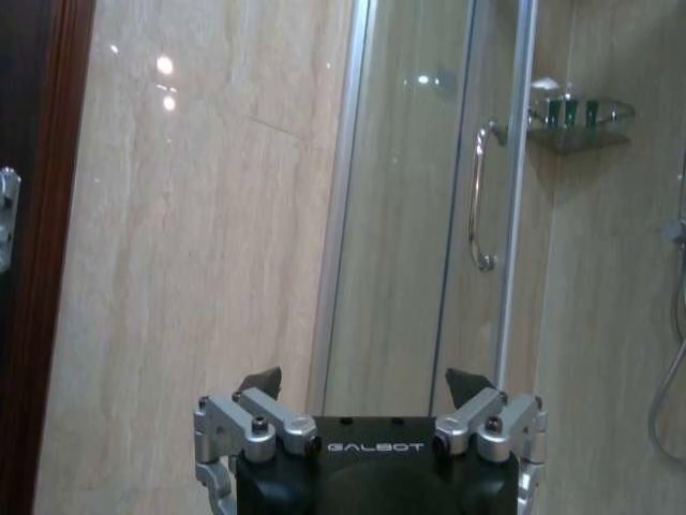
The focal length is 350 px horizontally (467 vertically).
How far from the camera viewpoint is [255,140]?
759 mm

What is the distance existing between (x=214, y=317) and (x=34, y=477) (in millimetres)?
351

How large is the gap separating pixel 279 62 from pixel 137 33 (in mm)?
273

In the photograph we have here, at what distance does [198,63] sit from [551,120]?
1073 millimetres

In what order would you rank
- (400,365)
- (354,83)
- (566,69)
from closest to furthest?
(400,365) → (354,83) → (566,69)

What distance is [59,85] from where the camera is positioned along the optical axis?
1.954ft

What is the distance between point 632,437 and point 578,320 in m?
0.279

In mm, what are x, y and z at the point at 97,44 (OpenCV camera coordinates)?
(-453, -297, 630)

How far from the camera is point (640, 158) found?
1.021 m

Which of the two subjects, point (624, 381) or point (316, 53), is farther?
point (624, 381)

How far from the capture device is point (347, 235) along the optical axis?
32.21 inches

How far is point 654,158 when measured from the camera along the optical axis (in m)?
0.990

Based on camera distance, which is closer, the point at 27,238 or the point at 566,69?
the point at 27,238

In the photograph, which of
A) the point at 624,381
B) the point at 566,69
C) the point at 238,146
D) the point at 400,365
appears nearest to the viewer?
the point at 400,365

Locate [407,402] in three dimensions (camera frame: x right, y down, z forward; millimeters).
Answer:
(99, 168, 562)

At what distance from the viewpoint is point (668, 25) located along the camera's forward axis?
1.000m

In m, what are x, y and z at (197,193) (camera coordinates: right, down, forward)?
(-0.304, -0.107, 0.712)

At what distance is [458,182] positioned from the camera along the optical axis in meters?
0.510

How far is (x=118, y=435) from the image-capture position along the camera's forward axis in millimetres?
672

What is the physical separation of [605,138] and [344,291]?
0.931m

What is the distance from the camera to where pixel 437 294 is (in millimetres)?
523

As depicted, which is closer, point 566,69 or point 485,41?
point 485,41

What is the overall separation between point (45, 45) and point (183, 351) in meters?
0.478
